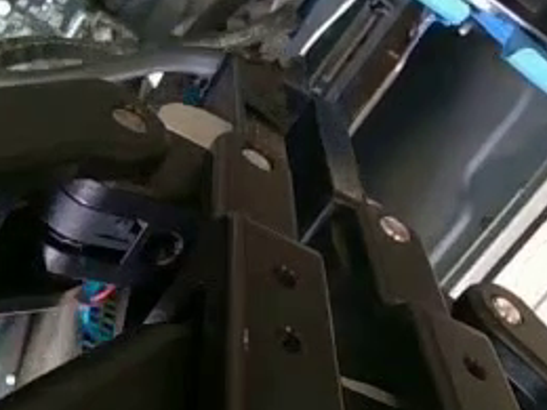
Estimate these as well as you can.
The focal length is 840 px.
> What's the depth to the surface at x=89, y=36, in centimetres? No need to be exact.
The surface at x=89, y=36 has a depth from the camera of 33 cm.
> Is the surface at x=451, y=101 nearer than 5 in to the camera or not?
no
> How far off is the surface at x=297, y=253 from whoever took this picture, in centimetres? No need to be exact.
Seen from the camera, the surface at x=297, y=253 lies at a depth of 10 cm.
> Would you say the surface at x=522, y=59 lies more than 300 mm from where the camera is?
no
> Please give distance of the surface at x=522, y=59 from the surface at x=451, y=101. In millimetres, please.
distance from the surface at x=522, y=59 to the surface at x=451, y=101 is roughly 76 mm
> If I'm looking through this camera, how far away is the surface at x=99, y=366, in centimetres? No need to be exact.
The surface at x=99, y=366 sits 8 cm from the camera.
